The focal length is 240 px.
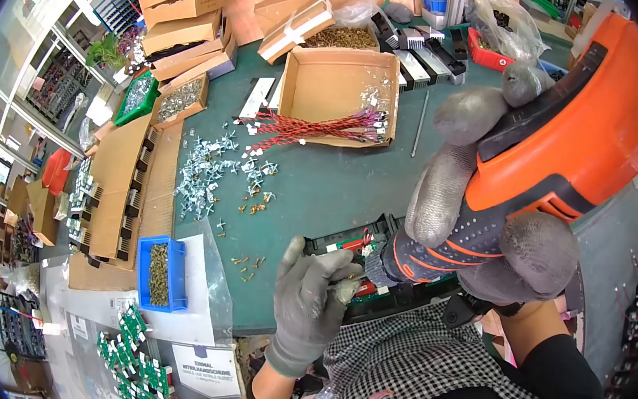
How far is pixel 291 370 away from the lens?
0.700 ft

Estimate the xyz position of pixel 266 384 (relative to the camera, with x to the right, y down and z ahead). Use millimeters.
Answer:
(-64, 227, 224)

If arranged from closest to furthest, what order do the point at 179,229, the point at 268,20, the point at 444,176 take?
the point at 444,176 → the point at 179,229 → the point at 268,20

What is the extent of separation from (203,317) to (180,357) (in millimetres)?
122

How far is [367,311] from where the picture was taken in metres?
0.330

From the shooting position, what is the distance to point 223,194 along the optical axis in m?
0.455

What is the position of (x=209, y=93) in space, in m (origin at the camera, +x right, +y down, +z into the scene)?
(-0.316, -0.307, 0.591)

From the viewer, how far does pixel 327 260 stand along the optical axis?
8.49 inches

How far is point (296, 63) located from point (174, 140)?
37.3cm

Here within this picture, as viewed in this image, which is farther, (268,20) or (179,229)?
(268,20)

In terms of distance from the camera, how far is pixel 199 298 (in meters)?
0.389

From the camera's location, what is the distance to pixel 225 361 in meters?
0.337

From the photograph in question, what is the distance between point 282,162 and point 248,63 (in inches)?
15.26

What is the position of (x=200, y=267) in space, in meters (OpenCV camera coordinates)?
(-0.229, 0.132, 0.412)

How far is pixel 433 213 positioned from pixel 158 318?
55.1 centimetres

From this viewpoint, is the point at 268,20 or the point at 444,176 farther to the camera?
the point at 268,20

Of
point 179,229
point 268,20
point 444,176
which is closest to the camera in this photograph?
point 444,176

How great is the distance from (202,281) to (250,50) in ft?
2.247

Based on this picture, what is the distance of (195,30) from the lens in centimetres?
43.8

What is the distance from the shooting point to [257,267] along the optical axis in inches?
15.42

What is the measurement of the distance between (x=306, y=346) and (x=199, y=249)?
31.8 centimetres

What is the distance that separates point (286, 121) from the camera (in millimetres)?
427
